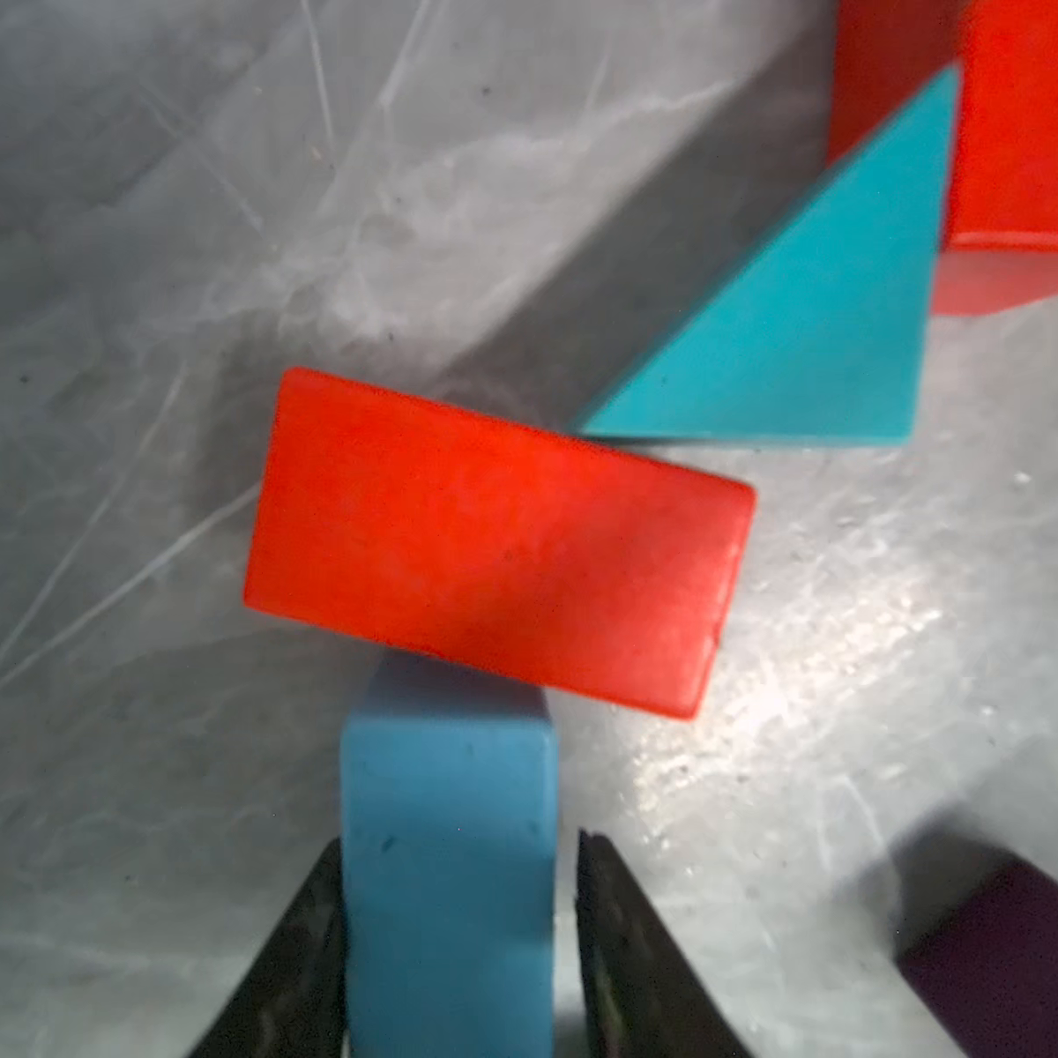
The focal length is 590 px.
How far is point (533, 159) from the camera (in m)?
0.096
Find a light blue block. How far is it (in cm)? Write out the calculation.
Position in the image: (450, 747)
Opposite edges: (343, 854), (555, 854)
Apparent size = 555 − 343 = 212 px
True size ≈ 2.7 cm
Depth = focal length × true size ÷ apparent size = 590 × 2.7 ÷ 212 = 7.5 cm
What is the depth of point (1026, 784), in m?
0.103
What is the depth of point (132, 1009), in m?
0.112
